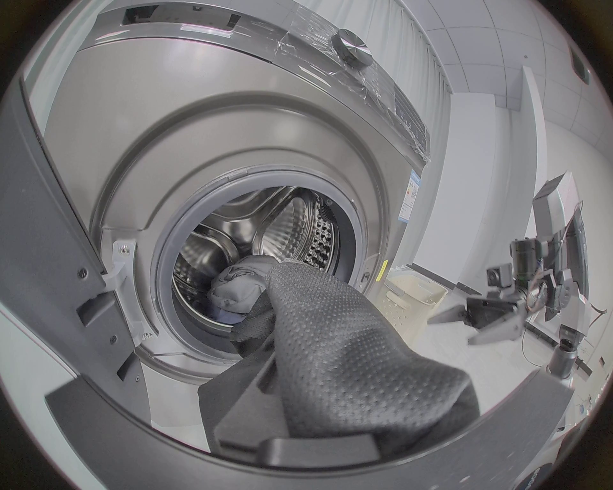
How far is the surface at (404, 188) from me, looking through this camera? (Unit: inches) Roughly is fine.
11
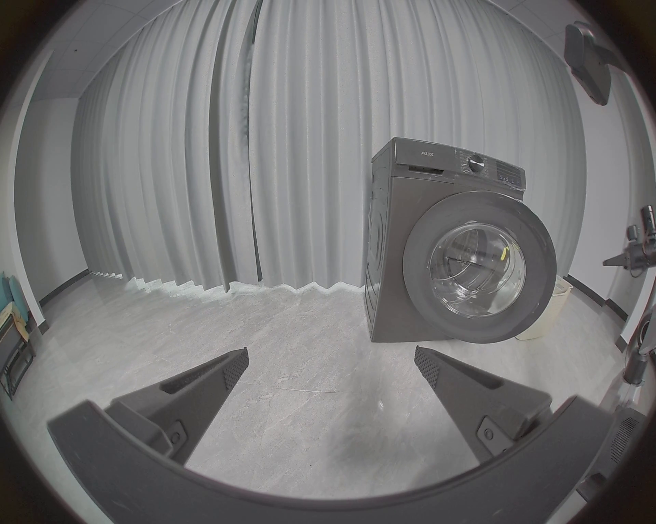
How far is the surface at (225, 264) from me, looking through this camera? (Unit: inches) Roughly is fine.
43
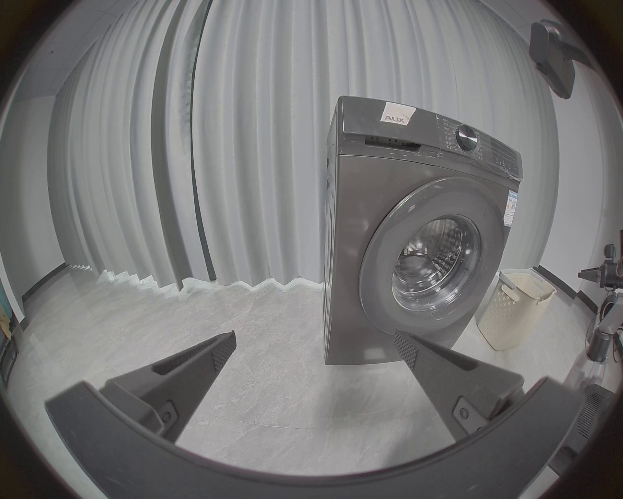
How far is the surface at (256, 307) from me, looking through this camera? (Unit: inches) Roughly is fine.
36
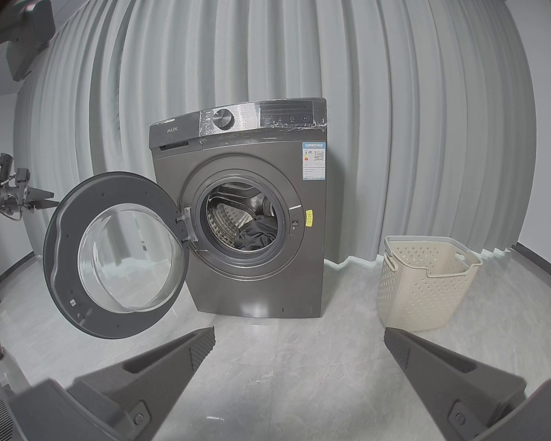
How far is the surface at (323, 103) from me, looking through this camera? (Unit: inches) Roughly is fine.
18
